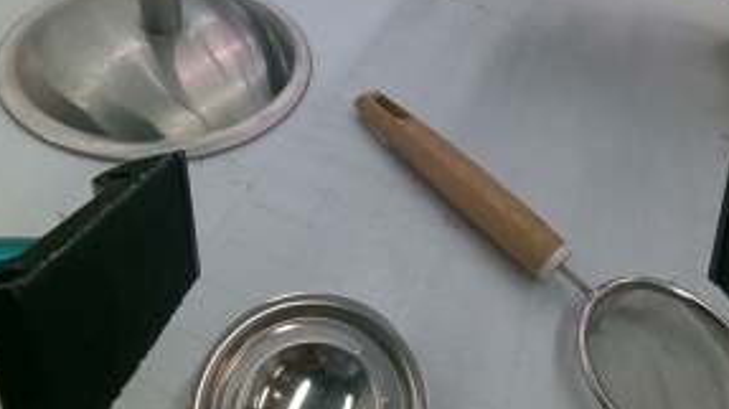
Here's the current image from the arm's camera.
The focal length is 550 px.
The distance between the lens and the wooden handle is 24 cm.
The width of the wooden handle is 2 cm.
End to end, the wooden handle spans about 12 cm.
